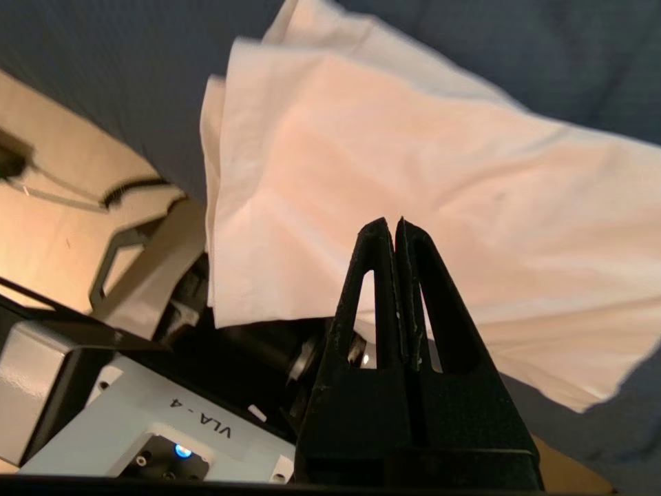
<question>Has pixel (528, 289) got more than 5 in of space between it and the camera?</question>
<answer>yep</answer>
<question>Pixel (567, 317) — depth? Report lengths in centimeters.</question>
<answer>Its depth is about 30.3 cm.</answer>
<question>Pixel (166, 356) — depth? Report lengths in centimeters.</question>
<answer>47.3 cm or so.</answer>
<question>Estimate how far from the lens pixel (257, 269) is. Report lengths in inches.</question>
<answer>Approximately 13.3 in.</answer>
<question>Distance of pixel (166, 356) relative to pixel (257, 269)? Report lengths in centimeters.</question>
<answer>approx 20.3 cm</answer>
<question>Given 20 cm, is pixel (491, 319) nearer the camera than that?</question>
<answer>nope</answer>
